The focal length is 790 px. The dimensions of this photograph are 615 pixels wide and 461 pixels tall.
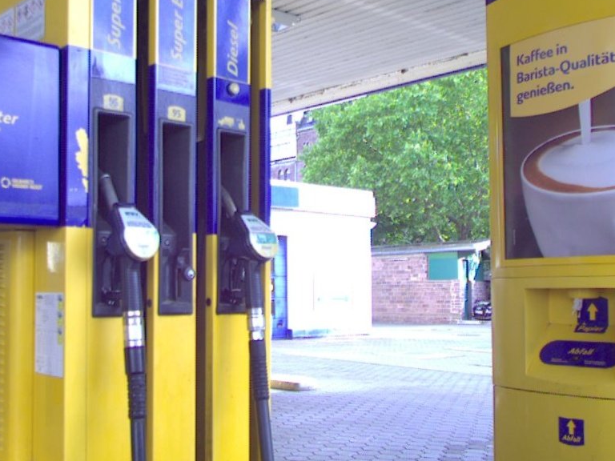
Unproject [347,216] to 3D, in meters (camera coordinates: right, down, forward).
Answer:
(1.22, -0.41, 25.47)

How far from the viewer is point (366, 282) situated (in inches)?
1020

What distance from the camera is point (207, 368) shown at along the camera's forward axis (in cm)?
1042

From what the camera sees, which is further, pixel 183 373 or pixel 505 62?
pixel 183 373

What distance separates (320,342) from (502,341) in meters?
18.5

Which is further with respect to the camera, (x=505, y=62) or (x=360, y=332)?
(x=360, y=332)

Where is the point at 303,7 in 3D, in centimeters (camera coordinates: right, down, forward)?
(-1, -49, 187)

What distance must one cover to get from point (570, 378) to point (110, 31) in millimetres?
13814

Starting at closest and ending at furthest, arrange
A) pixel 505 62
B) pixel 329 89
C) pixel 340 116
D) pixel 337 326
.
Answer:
pixel 505 62, pixel 329 89, pixel 337 326, pixel 340 116

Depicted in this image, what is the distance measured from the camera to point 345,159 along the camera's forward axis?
40021 millimetres

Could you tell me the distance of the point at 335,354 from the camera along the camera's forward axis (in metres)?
18.3

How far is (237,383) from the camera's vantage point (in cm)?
1081

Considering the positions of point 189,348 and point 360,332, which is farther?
point 360,332

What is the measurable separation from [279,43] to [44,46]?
1.93 ft

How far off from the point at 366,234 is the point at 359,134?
1486 centimetres

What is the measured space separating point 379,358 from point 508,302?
14.0m

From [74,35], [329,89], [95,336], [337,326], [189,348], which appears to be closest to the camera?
[74,35]

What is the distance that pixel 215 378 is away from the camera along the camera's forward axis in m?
10.5

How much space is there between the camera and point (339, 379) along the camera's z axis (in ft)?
41.5

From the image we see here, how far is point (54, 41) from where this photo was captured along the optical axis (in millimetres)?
1358

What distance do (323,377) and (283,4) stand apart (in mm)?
11547

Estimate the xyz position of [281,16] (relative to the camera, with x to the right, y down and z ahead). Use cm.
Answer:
(-7, -49, 192)

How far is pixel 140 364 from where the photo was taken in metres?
14.9
